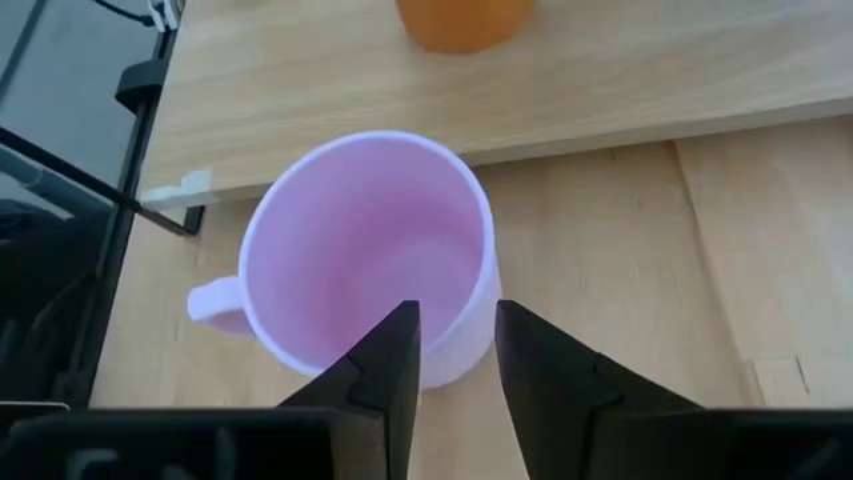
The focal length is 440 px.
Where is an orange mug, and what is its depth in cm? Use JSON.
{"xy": [455, 26], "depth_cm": 20.4}
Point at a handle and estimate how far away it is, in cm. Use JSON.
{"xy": [215, 302], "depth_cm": 15.9}
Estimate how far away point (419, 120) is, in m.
0.211
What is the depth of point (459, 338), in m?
0.134
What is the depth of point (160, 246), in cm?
27.5
